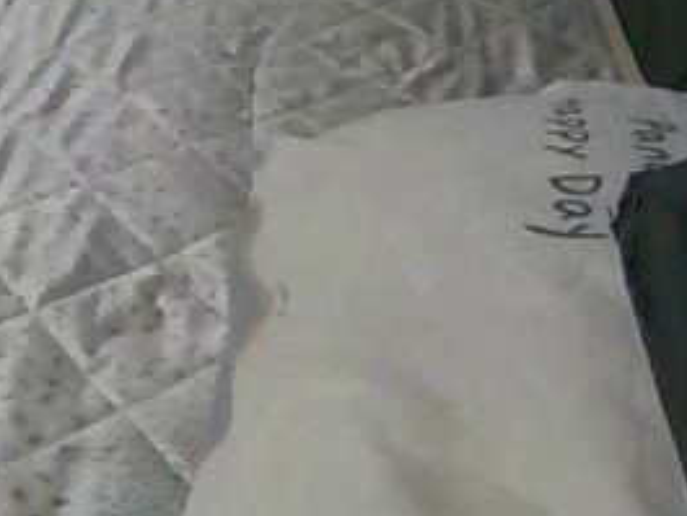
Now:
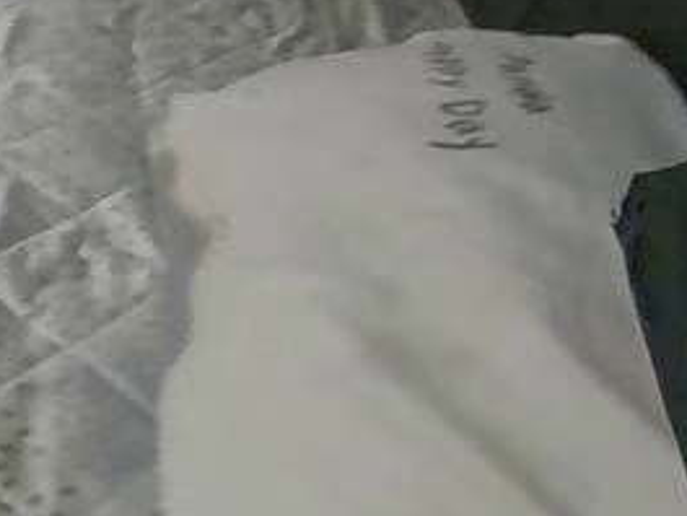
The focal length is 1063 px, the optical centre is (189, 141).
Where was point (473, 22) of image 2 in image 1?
[639, 66]
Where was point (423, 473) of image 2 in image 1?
out of view
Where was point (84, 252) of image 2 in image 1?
[161, 302]
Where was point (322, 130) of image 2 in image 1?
[408, 197]
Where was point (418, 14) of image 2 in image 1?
[578, 52]
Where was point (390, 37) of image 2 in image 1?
[539, 78]
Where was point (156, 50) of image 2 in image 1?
[278, 80]
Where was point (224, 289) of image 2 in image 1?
[265, 378]
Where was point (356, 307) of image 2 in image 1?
[398, 426]
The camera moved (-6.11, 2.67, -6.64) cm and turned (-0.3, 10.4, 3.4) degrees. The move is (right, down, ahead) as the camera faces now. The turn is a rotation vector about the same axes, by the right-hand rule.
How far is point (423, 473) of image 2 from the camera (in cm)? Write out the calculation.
In image 1: out of view, so can't triangulate
Depth by eye ≈ 38.6 cm
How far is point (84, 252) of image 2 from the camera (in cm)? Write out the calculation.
In image 1: (161, 302)
Lens distortion: small
With the camera's turn undone = (161, 302) rotated by (0.3, -10.4, -3.4) degrees = (-25, 307)
Parallax in x = -25 − 84 = -109 px
Pixels from centre = -25 − 189 = -214 px
Depth = (focal length × move right − pixels from centre × move ahead) ÷ parallax = (1063 × (-6.11) − (-214) × (-6.64)) ÷ (-109) = (-6494.93 − 1420.96) ÷ (-109) = -7915.89 ÷ (-109) = 72.6 cm
